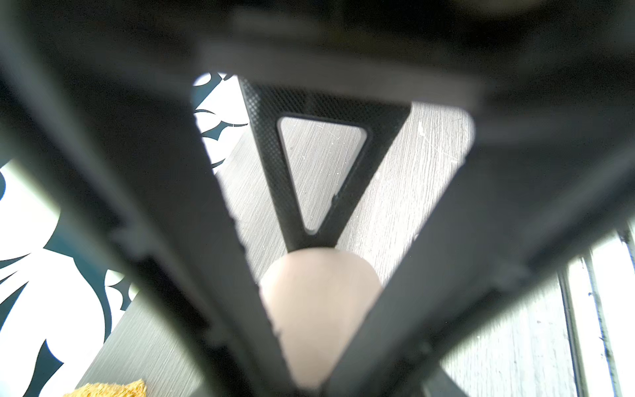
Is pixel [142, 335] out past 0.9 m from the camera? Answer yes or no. no
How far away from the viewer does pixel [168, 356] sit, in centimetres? 37.3 cm
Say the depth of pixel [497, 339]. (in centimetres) 21.4 cm
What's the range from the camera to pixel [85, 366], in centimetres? 46.5 cm
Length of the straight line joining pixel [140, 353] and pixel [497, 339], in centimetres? 55.8 cm
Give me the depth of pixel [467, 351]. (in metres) 0.219 m
